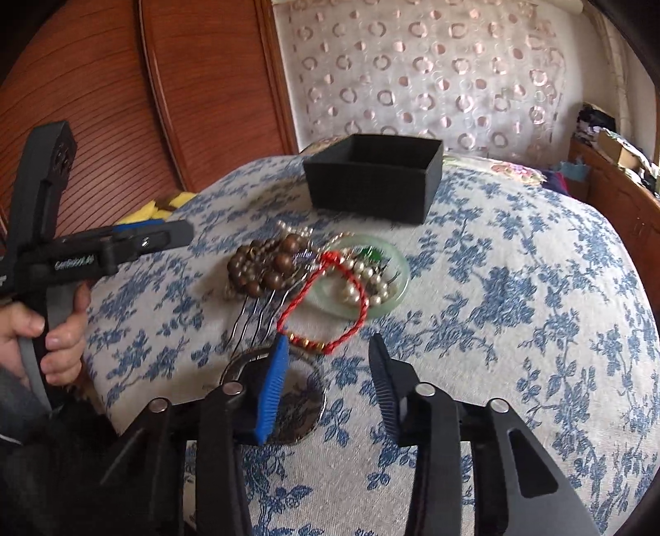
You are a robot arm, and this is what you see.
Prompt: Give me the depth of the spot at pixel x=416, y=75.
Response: In this image, the depth of the spot at pixel x=416, y=75 is roughly 140.8 cm.

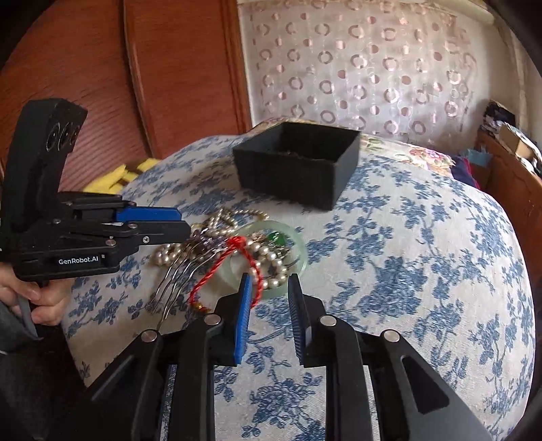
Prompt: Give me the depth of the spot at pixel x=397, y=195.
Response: In this image, the depth of the spot at pixel x=397, y=195 is roughly 22.9 cm.

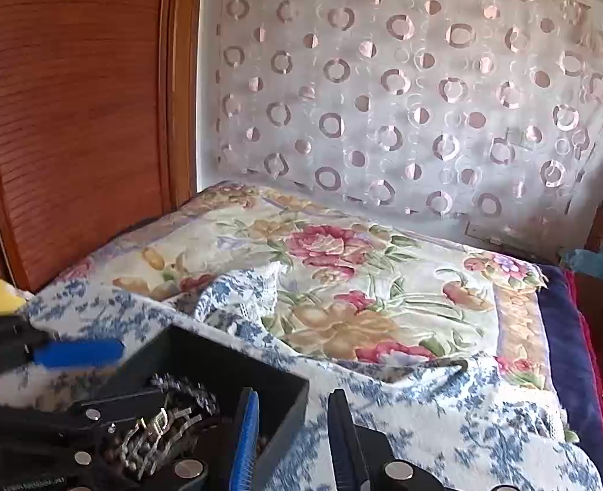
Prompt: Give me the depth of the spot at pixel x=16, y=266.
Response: In this image, the depth of the spot at pixel x=16, y=266 is roughly 75.8 cm.

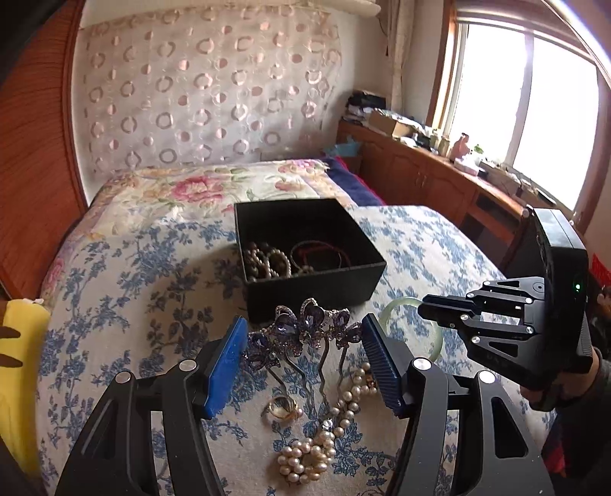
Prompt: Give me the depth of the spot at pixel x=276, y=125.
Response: In this image, the depth of the spot at pixel x=276, y=125 is roughly 183.0 cm.

